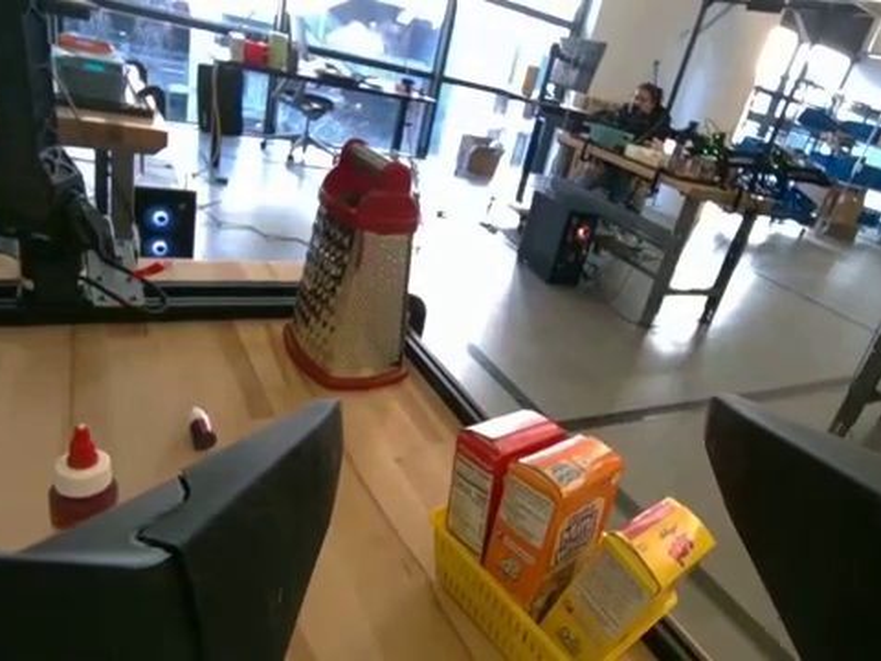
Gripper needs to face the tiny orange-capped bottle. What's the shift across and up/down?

left 23.7 cm, down 15.3 cm

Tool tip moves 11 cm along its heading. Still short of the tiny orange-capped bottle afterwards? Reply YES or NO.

YES

